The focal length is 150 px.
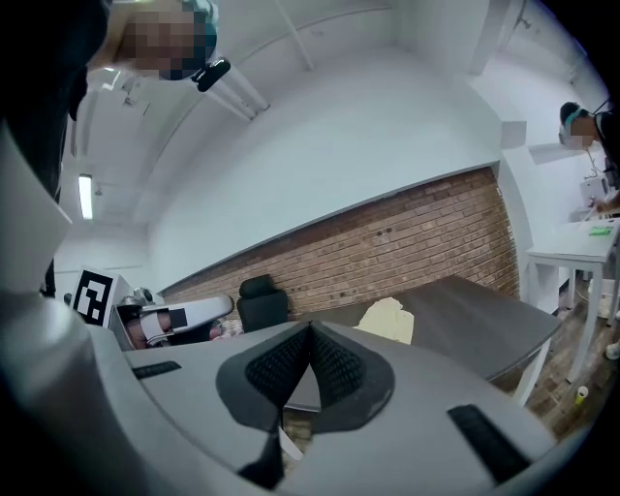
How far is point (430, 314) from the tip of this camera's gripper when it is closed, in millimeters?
732

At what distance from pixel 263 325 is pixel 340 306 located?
2.088 ft

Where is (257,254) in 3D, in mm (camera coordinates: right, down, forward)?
(-492, 47, 1317)

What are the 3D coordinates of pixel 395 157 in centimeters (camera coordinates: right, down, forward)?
(54.7, -58.8, 77.3)

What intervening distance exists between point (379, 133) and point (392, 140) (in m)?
0.111

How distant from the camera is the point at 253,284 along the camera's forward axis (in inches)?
46.78

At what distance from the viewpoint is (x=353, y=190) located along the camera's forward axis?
0.881 meters

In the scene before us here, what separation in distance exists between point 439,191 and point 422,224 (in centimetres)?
27.7

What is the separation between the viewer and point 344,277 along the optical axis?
3.408 feet

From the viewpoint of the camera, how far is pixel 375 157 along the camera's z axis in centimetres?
82.1

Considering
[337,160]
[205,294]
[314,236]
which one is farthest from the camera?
[205,294]

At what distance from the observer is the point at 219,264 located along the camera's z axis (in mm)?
1529

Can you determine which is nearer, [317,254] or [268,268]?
[317,254]

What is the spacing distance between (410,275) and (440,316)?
43.3 centimetres

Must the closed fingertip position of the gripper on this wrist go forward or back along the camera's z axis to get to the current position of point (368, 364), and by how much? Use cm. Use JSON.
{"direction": "back", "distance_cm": 5.3}

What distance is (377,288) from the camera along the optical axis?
0.955m

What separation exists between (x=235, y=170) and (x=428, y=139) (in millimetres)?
1623

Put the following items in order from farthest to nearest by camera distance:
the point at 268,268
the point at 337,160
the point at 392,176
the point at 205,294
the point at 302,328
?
the point at 205,294, the point at 268,268, the point at 337,160, the point at 392,176, the point at 302,328

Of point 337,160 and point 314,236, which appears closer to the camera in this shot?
point 337,160

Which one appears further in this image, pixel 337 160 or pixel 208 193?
pixel 208 193

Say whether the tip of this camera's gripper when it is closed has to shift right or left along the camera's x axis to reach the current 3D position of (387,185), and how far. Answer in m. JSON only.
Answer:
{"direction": "right", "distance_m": 0.480}

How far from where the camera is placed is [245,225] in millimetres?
1201

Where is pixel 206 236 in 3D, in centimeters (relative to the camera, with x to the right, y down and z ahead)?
(-113.4, -13.6, 141.7)

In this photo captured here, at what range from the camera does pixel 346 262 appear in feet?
3.394

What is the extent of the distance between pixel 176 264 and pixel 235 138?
1939 mm

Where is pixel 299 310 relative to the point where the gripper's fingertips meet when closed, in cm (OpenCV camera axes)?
(-7.9, 45.8, 106.4)

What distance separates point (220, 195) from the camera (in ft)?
4.363
